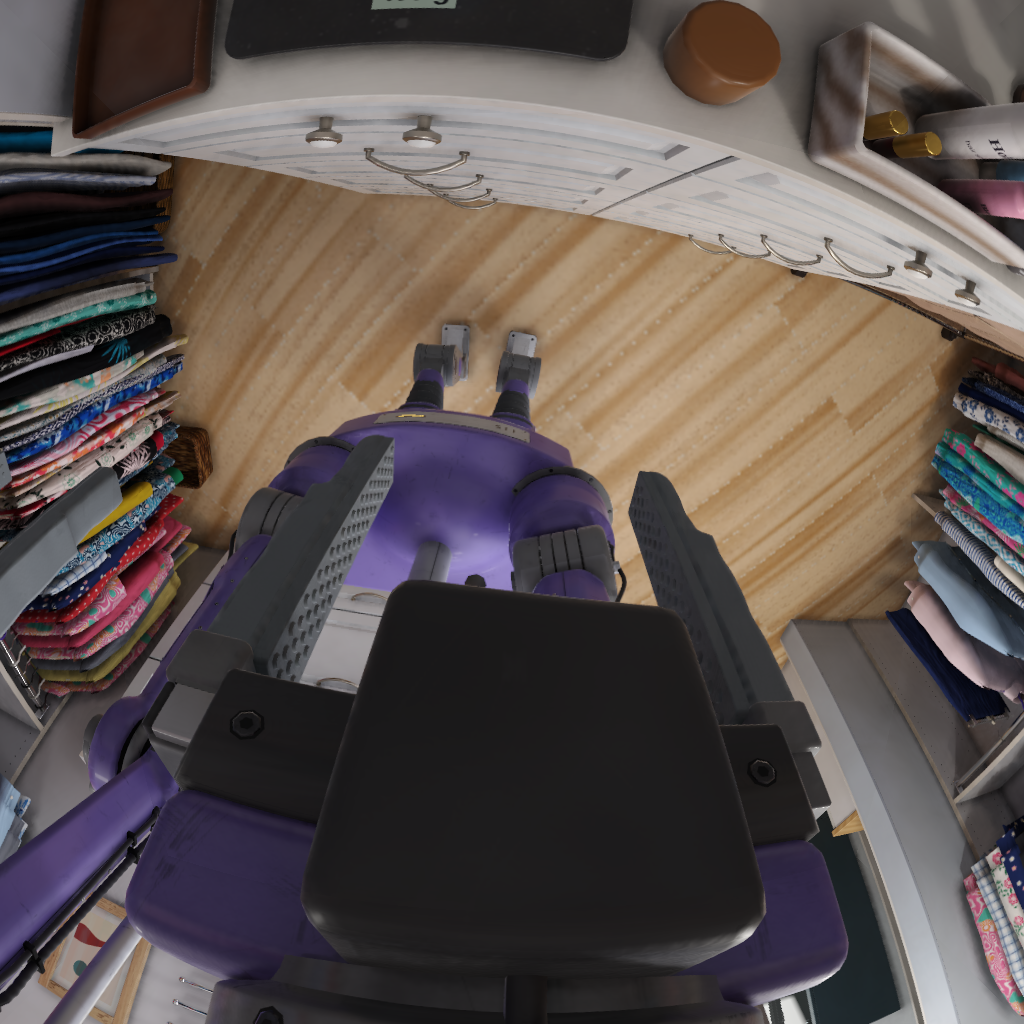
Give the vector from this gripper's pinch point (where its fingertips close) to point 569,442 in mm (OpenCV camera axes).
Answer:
(188, -216, 1483)

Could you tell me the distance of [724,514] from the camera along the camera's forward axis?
1770 millimetres

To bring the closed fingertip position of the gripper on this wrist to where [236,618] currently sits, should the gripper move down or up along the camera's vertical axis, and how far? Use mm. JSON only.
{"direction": "down", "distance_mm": 31}

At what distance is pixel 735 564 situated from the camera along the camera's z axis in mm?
1881

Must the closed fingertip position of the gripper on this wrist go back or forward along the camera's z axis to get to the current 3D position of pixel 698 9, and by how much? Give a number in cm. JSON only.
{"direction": "forward", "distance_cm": 2.6}

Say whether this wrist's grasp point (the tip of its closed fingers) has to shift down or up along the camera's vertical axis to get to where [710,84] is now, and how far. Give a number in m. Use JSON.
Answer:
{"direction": "up", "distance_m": 0.270}

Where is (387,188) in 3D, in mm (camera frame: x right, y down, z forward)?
(-300, -780, 1031)

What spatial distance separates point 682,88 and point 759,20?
0.271 ft

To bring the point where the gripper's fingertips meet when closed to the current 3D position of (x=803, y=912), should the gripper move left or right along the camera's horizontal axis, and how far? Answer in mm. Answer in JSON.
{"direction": "right", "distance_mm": 32}

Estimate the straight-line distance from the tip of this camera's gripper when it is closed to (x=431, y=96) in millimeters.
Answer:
313

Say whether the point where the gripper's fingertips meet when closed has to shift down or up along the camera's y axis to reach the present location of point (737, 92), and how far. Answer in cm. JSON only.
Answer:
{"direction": "up", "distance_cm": 26.8}

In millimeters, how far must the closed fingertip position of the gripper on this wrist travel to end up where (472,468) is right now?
571

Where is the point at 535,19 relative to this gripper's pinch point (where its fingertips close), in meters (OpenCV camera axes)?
(0.015, -0.320, 0.060)

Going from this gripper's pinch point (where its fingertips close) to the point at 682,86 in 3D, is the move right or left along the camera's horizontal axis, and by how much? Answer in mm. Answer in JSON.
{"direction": "right", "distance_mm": 121}

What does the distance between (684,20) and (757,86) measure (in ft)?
0.212

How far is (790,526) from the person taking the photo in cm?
178.8

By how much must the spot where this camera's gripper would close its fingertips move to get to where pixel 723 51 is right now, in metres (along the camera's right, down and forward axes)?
(0.134, -0.281, 0.041)

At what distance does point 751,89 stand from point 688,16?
0.065m

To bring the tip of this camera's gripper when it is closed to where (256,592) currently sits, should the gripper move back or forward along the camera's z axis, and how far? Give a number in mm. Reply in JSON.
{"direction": "back", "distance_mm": 80}

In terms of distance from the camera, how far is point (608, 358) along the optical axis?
150.7cm
